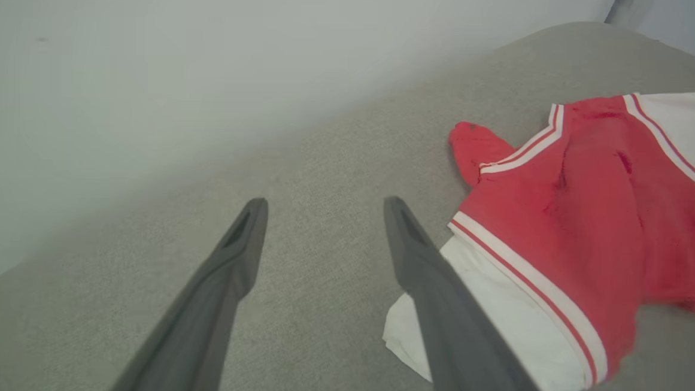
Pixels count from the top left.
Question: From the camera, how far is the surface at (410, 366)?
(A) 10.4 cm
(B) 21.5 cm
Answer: (B)

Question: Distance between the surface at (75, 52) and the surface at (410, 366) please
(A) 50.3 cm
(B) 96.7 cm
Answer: (A)

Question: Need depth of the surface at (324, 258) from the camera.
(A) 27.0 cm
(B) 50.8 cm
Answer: (A)

